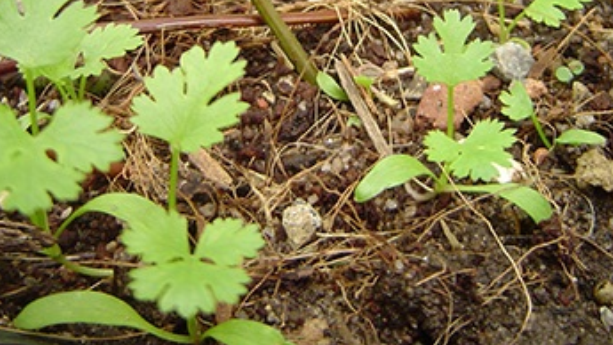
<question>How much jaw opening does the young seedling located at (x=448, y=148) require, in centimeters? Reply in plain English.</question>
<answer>Edge to edge, the young seedling located at (x=448, y=148) spans 4.0 centimeters.</answer>
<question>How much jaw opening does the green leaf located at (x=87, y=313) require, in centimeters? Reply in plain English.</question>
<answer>Edge to edge, the green leaf located at (x=87, y=313) spans 0.6 centimeters.</answer>
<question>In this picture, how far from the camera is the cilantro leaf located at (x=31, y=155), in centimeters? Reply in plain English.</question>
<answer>Looking through the camera, the cilantro leaf located at (x=31, y=155) is about 22.8 centimeters away.</answer>
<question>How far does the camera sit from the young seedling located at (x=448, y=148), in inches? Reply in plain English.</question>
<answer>Measured from the camera, the young seedling located at (x=448, y=148) is 10.4 inches away.</answer>
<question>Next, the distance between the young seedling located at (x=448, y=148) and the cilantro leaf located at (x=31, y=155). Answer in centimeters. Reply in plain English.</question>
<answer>The estimated distance from the cilantro leaf located at (x=31, y=155) to the young seedling located at (x=448, y=148) is 9.1 centimeters.</answer>
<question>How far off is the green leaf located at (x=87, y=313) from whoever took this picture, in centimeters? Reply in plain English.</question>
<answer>The depth of the green leaf located at (x=87, y=313) is 25.2 centimeters.</answer>
